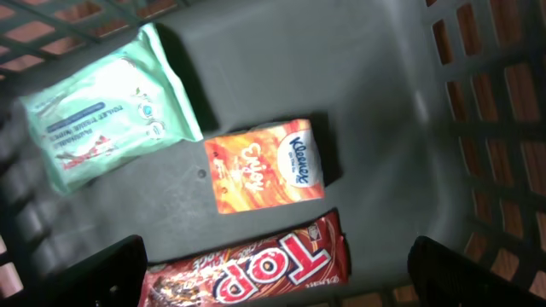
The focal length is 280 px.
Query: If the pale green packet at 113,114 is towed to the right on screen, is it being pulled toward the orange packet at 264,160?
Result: yes
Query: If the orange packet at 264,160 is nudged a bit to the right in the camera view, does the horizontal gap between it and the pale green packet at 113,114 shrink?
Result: no
